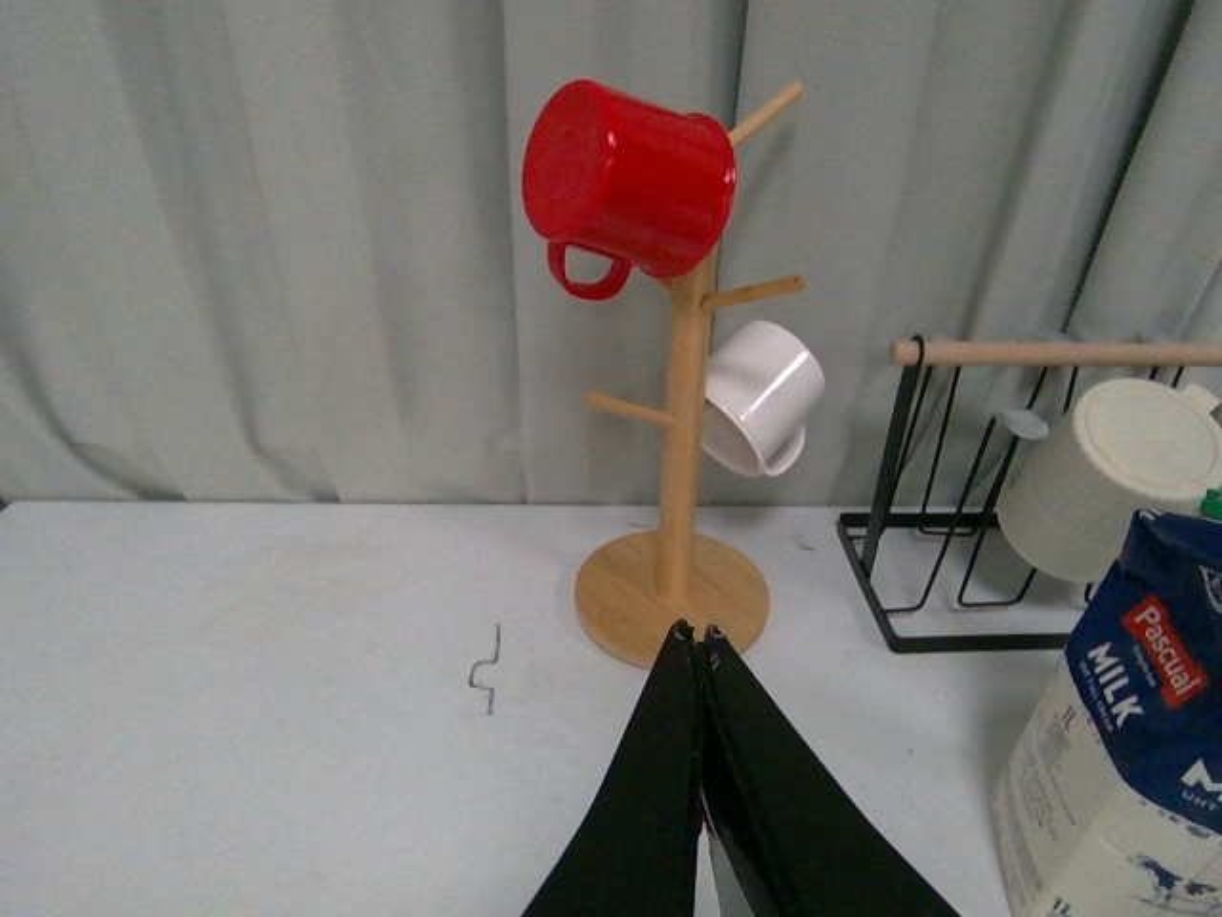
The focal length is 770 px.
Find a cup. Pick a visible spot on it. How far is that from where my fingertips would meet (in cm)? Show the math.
Where the fingertips would meet: at (677, 630), depth ≈ 10.2 cm
Cup: at (631, 180), depth ≈ 30.1 cm
Forward = object depth - fingertip depth = 30.1 - 10.2 = 19.9 cm
Right of the fingertips ≈ -0.1 cm
Down from the fingertips ≈ -13.6 cm
Straight-line distance = √(forward² + right² + down²) = √(19.9² + (-0.1)² + (-13.6)²) = 24.1 cm
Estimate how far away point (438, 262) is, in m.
0.455
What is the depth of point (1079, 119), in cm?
41.4
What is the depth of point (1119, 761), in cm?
26.9
